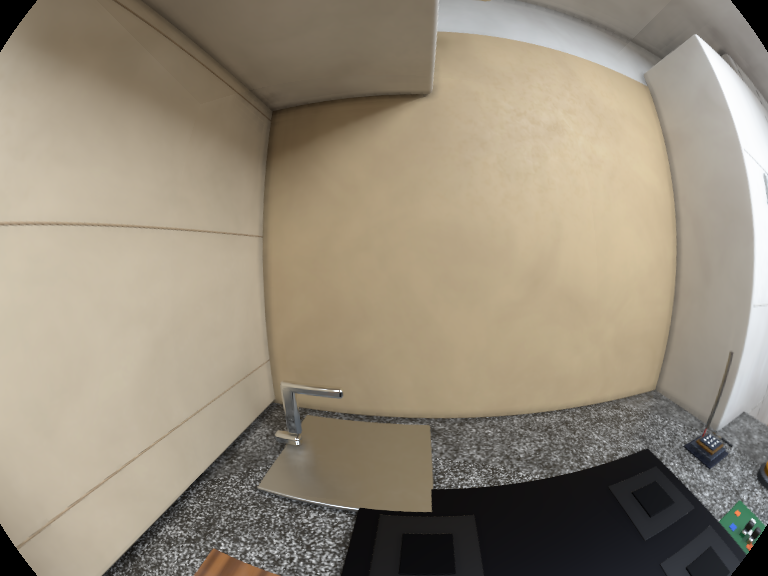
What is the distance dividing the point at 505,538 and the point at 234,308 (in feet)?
3.428

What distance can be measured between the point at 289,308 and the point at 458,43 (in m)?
1.359

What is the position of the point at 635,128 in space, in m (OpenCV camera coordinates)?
(1.225, -0.777, 0.745)

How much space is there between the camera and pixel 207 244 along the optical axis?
68.2cm

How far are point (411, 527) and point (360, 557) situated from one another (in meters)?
0.148

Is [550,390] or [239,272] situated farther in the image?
[550,390]

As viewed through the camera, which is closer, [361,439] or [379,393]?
[361,439]

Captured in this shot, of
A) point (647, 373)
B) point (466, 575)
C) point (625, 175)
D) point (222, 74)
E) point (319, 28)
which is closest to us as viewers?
point (466, 575)

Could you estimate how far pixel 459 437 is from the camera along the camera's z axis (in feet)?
2.864

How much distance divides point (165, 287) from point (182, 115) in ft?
1.521

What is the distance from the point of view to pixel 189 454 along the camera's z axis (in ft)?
1.729

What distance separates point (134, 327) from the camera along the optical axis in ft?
1.379

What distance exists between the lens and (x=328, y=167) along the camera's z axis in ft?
3.096

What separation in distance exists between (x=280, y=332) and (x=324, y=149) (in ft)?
2.451

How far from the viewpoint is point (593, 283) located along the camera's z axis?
2.871 feet

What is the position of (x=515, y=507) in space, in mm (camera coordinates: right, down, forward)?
(347, 579, 491)

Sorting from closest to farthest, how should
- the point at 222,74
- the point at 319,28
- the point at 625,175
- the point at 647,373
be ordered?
the point at 319,28
the point at 222,74
the point at 625,175
the point at 647,373

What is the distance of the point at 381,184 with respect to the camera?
36.64 inches

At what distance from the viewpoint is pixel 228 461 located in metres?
0.666

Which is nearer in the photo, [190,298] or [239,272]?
[190,298]

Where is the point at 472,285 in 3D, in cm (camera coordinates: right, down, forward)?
(31.6, -0.9, 93.6)

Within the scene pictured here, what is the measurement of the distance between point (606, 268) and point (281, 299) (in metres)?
1.344

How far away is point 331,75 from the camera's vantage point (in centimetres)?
73.4
